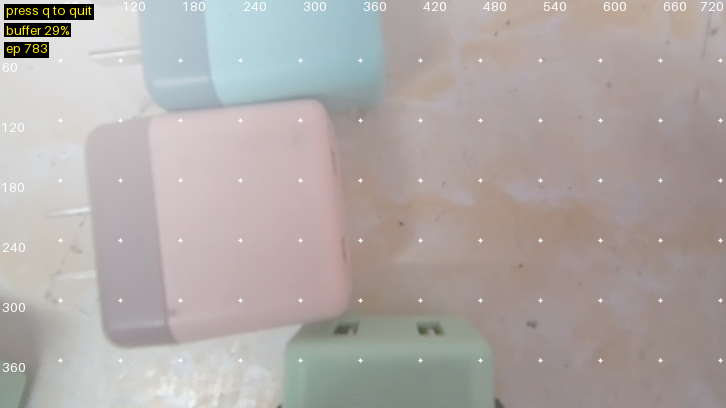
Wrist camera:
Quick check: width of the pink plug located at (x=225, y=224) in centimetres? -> About 4.7cm across.
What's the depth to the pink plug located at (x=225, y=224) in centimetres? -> That's 7.5cm.
